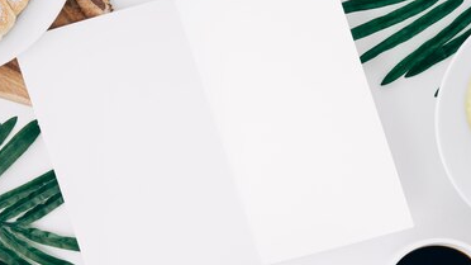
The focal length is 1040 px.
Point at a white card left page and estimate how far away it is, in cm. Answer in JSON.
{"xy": [137, 157], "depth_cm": 77.5}
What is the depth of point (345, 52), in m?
0.748
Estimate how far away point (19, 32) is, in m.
0.747
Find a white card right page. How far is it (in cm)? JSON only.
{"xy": [293, 105], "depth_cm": 76.5}
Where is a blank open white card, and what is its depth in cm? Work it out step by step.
Position in the image: (214, 132)
Endpoints: (62, 189), (362, 75)
Size in the image = sqrt((362 - 62)^2 + (189 - 75)^2) = 321 px
True size: about 23.8 cm
Distance from the camera = focal length * true size / size in the image = 1040 * 23.8 / 321 = 77.1 cm
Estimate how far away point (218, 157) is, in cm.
78.2
